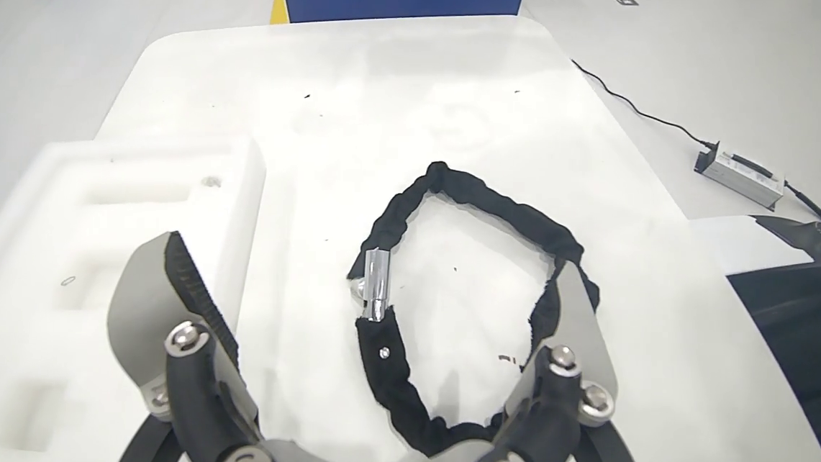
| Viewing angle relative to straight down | 37° |
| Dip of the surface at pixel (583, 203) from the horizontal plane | 0° |
